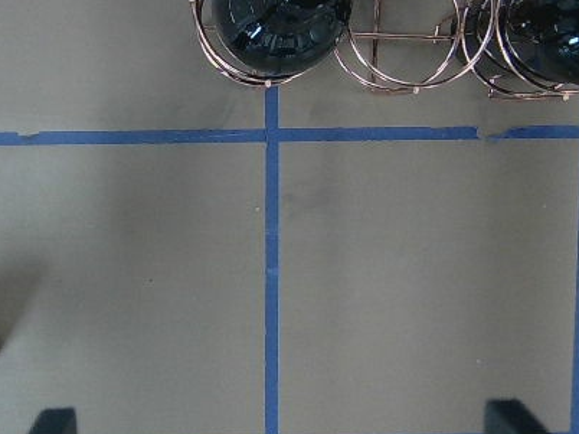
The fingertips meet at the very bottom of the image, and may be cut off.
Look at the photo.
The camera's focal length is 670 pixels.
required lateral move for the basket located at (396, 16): right
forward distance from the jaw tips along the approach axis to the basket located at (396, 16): 35 cm
